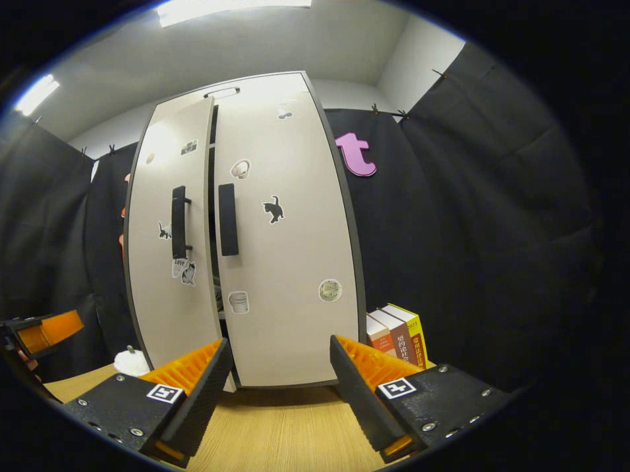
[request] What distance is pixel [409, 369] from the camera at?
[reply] approximately 8.5 centimetres
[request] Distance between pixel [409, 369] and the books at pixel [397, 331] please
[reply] approximately 32.2 centimetres
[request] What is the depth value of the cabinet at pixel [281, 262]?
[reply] approximately 36.0 centimetres
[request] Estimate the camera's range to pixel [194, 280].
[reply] approximately 29.8 centimetres
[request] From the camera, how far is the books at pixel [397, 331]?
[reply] approximately 35.8 centimetres
